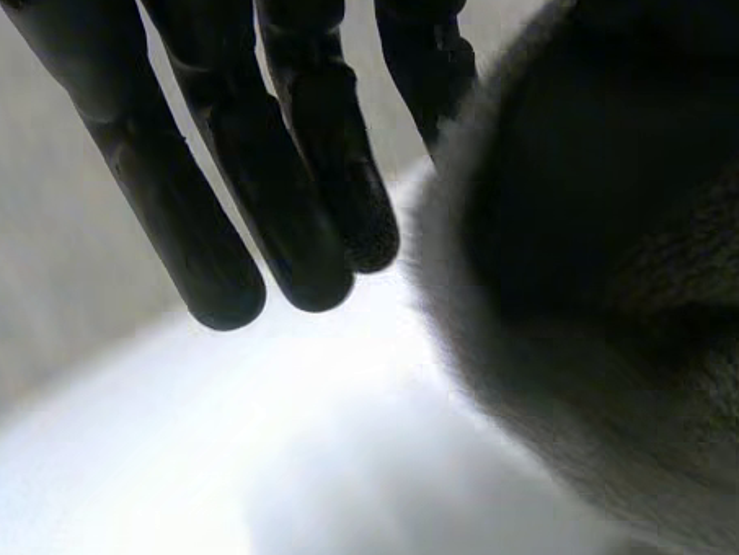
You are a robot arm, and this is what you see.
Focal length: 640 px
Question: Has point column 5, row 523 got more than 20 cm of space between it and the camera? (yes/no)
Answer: Yes

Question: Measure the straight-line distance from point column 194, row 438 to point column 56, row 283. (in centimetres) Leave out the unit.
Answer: 32.7

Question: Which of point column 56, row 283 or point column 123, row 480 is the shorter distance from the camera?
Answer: point column 123, row 480

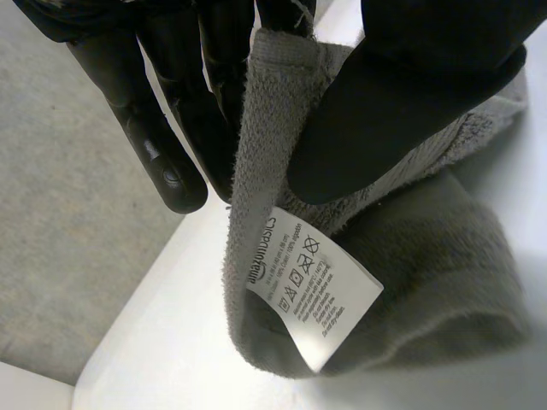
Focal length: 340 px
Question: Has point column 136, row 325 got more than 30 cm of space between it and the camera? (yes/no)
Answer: Yes

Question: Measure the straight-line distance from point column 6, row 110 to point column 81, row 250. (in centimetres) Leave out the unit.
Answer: 28.0

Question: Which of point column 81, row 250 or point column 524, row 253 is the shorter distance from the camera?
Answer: point column 524, row 253

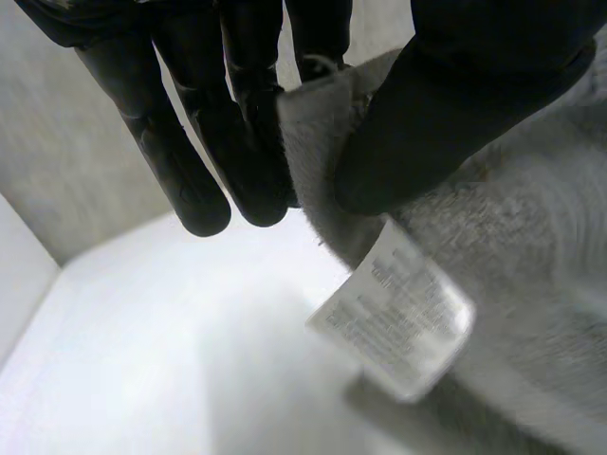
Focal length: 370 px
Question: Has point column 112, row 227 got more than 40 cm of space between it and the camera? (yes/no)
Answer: Yes

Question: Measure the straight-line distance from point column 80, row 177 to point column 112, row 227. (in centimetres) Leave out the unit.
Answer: 10.1

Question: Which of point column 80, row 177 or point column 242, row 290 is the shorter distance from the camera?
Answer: point column 242, row 290

